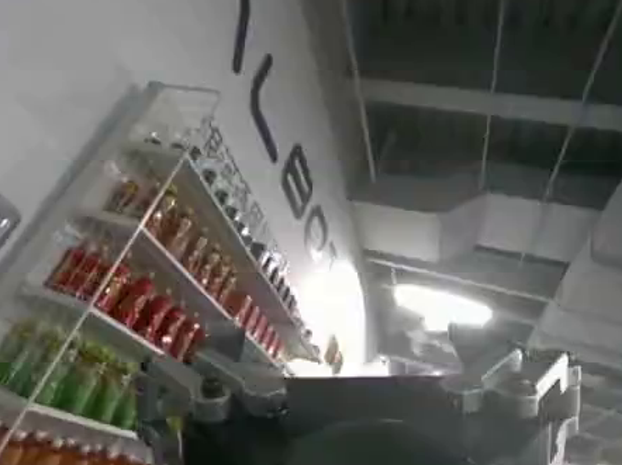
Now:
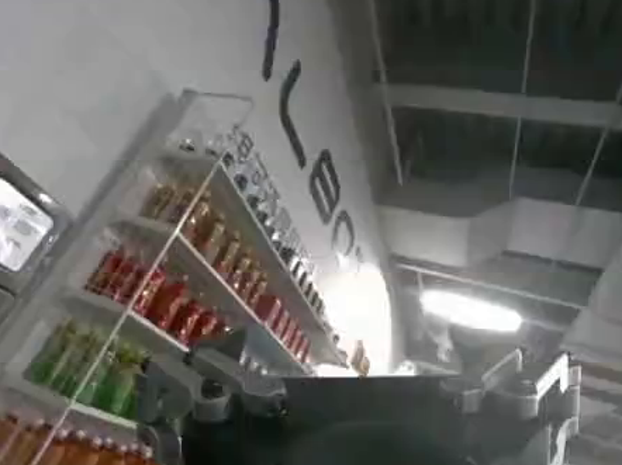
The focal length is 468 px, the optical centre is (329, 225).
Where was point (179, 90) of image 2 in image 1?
[144, 82]
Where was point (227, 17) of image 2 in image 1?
[194, 8]
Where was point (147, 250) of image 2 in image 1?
[110, 246]
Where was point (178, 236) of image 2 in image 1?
[142, 231]
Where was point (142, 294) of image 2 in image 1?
[105, 291]
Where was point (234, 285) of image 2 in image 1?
[202, 281]
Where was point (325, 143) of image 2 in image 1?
[297, 138]
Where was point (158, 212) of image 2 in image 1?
[122, 207]
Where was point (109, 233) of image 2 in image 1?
[70, 229]
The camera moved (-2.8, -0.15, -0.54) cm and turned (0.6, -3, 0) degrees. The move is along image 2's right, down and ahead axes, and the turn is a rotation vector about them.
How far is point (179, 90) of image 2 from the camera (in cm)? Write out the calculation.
Match in image 1: (144, 82)
Lens distortion: small
With the camera's turn undone = (144, 82) rotated by (-0.6, 3, 0) degrees = (172, 90)
Disparity in x = 172 − 179 = -7 px, too small to triangulate
Depth ≈ 200.9 cm
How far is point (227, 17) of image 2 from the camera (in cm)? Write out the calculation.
Match in image 1: (194, 8)
Lens distortion: small
With the camera's turn undone = (194, 8) rotated by (-0.6, 3, 0) degrees = (221, 17)
Disparity in x = 221 − 227 = -6 px, too small to triangulate
Depth ≈ 219.7 cm
